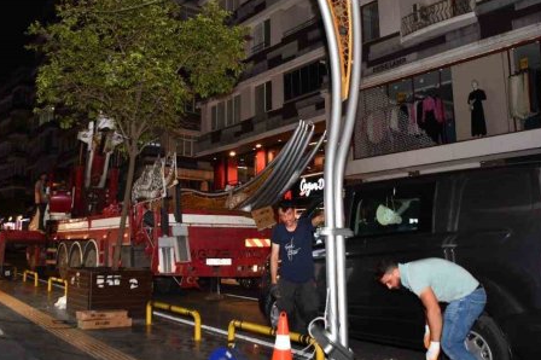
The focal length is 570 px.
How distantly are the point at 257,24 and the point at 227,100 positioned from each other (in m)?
4.33

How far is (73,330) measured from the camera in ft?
29.0

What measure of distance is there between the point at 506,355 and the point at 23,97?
63.5m

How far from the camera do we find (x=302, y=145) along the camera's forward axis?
45.9ft

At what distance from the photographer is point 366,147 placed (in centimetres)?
2154

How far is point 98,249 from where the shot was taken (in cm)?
1498

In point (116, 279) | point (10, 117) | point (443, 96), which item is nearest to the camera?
point (116, 279)

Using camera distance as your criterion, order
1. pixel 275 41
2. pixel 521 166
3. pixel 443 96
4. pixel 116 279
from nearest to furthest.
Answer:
pixel 521 166, pixel 116 279, pixel 443 96, pixel 275 41

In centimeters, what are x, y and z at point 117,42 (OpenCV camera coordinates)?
(-351, -315, 1259)

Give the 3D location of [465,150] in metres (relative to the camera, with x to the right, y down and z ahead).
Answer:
(6.06, -0.96, 18.30)

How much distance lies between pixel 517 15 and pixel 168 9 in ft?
35.0

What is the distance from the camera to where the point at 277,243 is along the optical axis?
278 inches

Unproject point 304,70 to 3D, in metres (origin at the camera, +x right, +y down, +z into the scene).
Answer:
(1.48, -4.76, 24.51)

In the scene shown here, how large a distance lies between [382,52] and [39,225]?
48.0ft

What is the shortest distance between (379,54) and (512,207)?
1653 cm

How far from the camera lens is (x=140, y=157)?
31.6 meters

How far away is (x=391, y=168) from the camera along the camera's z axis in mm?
20459

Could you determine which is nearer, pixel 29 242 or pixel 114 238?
pixel 114 238

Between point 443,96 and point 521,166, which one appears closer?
point 521,166

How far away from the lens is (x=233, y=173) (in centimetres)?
3002

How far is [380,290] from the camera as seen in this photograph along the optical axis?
262 inches

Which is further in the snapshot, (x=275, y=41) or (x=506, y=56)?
(x=275, y=41)

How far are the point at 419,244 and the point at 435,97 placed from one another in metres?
13.7
